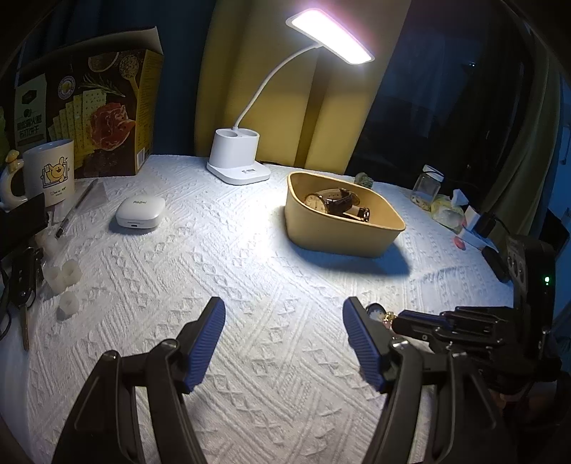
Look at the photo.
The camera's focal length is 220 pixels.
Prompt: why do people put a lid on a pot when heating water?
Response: It keeps the heat in so the water boils faster.

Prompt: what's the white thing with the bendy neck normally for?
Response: It's a lamp, used to light up a desk or table.

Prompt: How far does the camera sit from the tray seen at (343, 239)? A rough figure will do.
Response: The camera is separated from the tray seen at (343, 239) by 253 mm.

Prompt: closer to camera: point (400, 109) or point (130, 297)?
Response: Of point (400, 109) and point (130, 297), nearest the camera position is point (130, 297).

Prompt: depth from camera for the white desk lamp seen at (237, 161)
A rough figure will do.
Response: The z-distance from the camera to the white desk lamp seen at (237, 161) is 368 mm.

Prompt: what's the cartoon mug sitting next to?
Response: It's next to the dark box with food pictures on it.

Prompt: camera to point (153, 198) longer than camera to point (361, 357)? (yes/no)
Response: yes

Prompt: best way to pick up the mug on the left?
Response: By the handle, kept upright.

